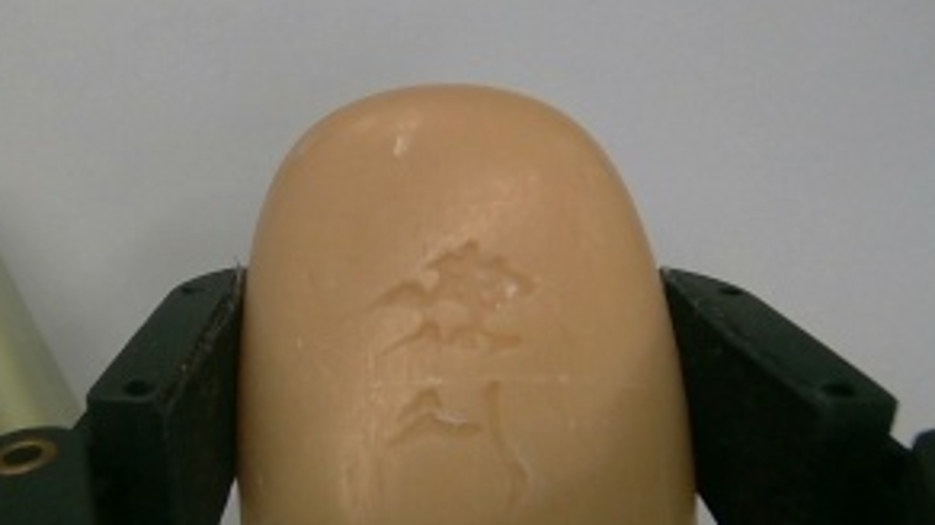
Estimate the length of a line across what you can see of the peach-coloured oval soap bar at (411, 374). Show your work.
Actual span ~ 5.1 cm
Endpoints: (241, 374), (677, 374)
Apparent span = 677 - 241 = 436 px
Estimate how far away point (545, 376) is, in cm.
7.4
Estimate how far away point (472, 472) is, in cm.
7.0
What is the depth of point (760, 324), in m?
0.080
